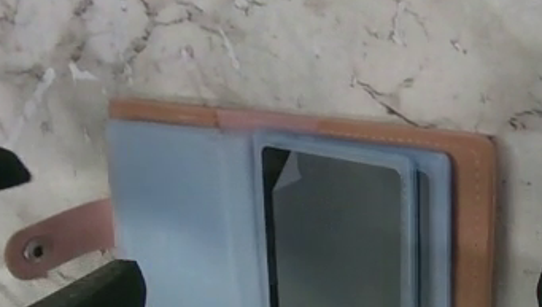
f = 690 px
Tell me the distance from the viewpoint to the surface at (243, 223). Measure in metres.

0.232 metres

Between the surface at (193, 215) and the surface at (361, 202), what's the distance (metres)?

0.075 metres

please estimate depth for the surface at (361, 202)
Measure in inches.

7.7 inches

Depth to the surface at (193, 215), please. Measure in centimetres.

24.8 centimetres

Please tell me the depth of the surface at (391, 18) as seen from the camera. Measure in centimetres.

18.9 centimetres

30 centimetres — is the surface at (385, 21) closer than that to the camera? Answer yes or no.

Yes

